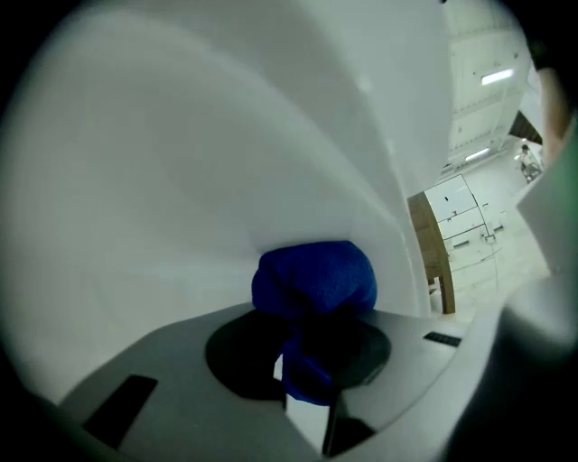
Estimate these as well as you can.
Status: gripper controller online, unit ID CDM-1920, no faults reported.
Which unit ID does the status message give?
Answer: The unit ID given is CDM-1920.
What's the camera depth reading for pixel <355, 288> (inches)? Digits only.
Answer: 3.3
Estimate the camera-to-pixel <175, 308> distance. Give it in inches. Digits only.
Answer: 3.7
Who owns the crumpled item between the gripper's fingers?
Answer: Can't tell from the photo.
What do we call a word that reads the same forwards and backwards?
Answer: It is called a palindrome.
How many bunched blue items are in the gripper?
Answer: Just one.
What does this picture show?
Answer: A gripper holds a bunched dark blue cloth against a smooth white surface, with a bright room visible off to the right.
